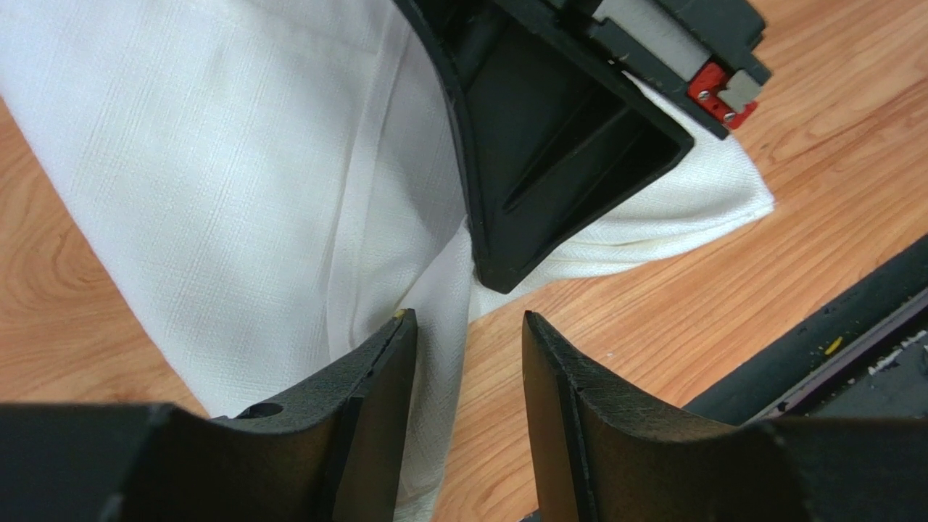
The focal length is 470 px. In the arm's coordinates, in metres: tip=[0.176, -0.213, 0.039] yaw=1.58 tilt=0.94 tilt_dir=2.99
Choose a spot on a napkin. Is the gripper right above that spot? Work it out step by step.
Napkin: at (218, 196)
Where the gripper would land: (463, 323)
Gap right in the image: about -0.083 m
Gap up in the image: about 0.043 m
Image right, in the arm's axes = (cos(yaw), sin(yaw)) = (cos(1.58), sin(1.58)) = (-0.009, 1.000)
Image up, in the arm's axes = (-sin(yaw), cos(yaw)) = (-1.000, -0.009)
Move = gap right * image right + gap up * image up = -0.083 * (-0.009, 1.000) + 0.043 * (-1.000, -0.009) = (-0.042, -0.083) m
Goal = tip + move = (0.176, -0.213) + (-0.042, -0.083) = (0.134, -0.296) m
Distance to move = sqrt((-0.042)^2 + (-0.083)^2) = 0.093 m
Lined up (within 0.02 m)? 0.093 >= 0.02, so no
